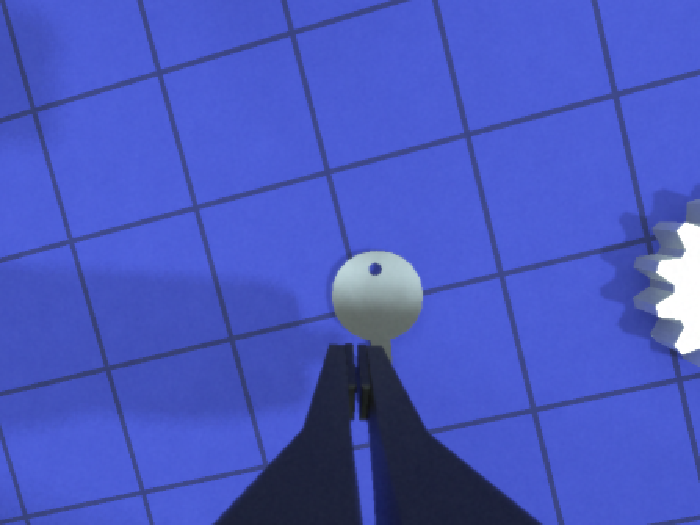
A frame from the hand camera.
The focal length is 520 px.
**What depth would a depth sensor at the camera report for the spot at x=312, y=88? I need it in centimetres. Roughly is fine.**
16

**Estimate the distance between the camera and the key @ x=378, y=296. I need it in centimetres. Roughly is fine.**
16

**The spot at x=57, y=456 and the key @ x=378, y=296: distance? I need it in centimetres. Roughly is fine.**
12

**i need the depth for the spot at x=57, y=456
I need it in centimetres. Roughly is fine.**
17

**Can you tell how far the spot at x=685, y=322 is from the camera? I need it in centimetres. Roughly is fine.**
15

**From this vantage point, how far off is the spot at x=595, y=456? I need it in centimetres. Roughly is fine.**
16

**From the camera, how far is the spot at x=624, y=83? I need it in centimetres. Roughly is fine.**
15

